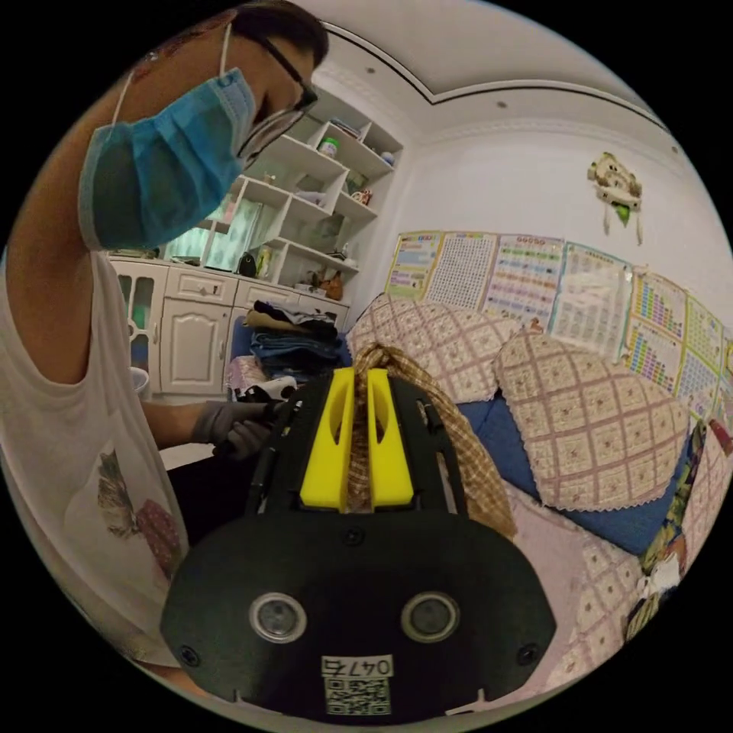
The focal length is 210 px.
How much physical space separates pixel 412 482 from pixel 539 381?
1.037 m

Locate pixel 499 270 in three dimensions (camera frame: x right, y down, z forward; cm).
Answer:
(93.8, -72.0, 128.6)

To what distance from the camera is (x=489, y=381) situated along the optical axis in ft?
3.142

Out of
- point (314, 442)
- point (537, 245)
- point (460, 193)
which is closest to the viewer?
point (314, 442)

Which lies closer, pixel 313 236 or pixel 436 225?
pixel 436 225

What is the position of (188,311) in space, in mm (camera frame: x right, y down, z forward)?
(-1356, -439, 1234)

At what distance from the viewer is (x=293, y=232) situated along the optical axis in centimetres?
203.8

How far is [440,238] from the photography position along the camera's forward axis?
1616mm

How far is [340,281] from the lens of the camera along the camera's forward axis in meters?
2.123

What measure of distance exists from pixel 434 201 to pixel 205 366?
256.5cm

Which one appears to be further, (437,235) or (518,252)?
(437,235)

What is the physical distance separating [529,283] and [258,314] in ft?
5.440

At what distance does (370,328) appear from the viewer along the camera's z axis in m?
1.511

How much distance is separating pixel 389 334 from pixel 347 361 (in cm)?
33.3

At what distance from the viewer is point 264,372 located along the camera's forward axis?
1.055 meters

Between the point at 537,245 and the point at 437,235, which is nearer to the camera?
the point at 537,245

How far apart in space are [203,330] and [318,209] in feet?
4.594

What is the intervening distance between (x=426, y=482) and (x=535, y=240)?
1798mm

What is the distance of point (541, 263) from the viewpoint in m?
1.063

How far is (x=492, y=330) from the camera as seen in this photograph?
102.1 centimetres

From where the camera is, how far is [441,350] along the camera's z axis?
3.685 ft

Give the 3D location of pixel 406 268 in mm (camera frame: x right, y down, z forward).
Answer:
(344, -957, 1865)

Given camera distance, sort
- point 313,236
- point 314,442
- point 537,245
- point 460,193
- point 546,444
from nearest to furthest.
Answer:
point 314,442, point 546,444, point 537,245, point 460,193, point 313,236
